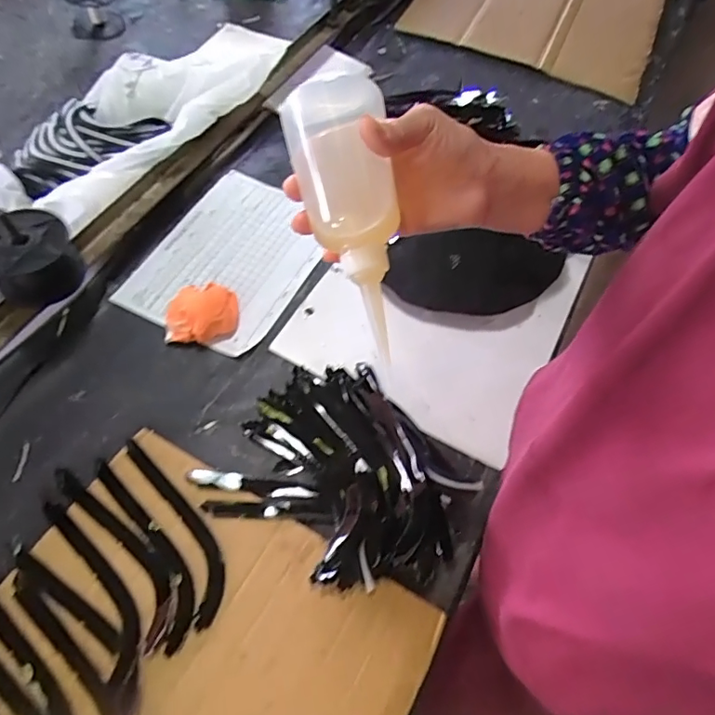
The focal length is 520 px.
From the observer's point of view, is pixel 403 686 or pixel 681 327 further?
pixel 403 686

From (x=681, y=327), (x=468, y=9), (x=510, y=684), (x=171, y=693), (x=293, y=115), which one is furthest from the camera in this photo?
(x=468, y=9)

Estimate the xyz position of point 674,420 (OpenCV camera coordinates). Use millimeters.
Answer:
(166, 33, 274)

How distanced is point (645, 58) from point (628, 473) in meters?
1.066

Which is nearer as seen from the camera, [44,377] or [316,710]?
[316,710]

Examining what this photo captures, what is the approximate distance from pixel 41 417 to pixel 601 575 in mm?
598

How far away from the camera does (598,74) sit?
1.006 meters

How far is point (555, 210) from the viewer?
0.364 meters

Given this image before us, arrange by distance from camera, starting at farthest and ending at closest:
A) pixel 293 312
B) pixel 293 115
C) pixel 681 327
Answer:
pixel 293 312 > pixel 293 115 > pixel 681 327

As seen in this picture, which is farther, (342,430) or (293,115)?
(342,430)

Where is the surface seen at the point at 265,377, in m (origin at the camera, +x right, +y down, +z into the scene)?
(-0.114, 0.024, 0.646)

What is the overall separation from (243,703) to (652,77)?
1.219m

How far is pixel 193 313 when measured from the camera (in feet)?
2.115

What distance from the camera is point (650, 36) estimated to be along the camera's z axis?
3.558 ft

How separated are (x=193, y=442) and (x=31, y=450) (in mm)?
176

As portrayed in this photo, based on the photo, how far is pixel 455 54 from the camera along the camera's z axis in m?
0.975

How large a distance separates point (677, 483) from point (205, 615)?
0.426 m

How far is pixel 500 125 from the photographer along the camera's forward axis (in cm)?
84.4

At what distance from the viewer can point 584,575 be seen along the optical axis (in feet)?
1.275

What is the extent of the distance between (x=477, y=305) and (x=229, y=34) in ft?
2.731

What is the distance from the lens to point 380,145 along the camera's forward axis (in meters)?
0.302

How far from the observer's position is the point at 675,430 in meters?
0.273

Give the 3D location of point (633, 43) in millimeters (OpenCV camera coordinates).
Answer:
(561, -639, 1061)
